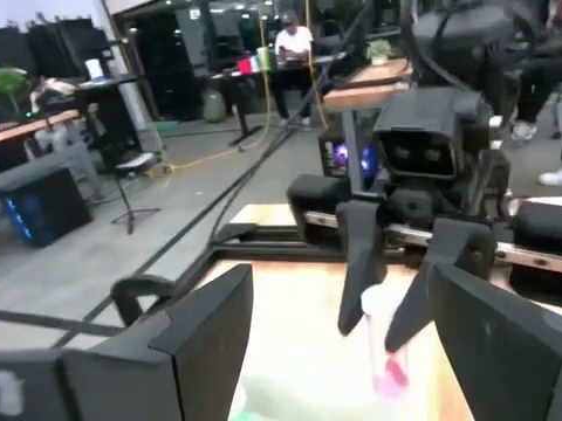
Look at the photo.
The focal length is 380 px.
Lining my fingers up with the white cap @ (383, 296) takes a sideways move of 0.027 metres to the right.
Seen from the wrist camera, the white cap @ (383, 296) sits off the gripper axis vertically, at 0.050 metres down.
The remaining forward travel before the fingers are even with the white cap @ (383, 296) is 0.071 metres.
